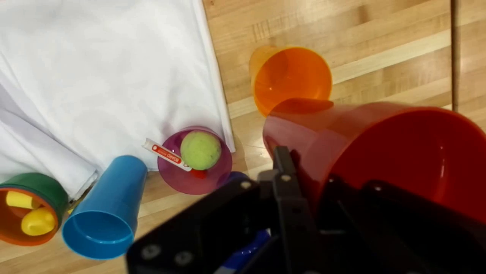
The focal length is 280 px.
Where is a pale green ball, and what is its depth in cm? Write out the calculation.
Pixel: (201, 145)
Opposite edges: (182, 141), (218, 159)
Size in pixels = sqrt((218 - 182)**2 + (159 - 141)**2) = 40 px
Real size ~ 6.2 cm
Distance from the camera = focal length * real size / size in pixels = 280 * 6.2 / 40 = 43.4 cm
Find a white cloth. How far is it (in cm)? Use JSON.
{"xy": [108, 64], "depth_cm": 41.7}
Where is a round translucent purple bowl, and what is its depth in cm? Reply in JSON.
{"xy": [190, 185], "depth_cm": 48.2}
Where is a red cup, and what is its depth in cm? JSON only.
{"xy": [414, 147], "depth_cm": 17.5}
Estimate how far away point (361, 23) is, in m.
0.43
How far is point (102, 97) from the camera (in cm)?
43.5
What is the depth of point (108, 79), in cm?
42.6
